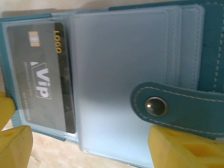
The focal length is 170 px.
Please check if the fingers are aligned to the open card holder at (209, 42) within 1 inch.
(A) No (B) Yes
(A)
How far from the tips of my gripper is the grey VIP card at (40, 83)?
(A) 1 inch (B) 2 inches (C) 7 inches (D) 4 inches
(B)
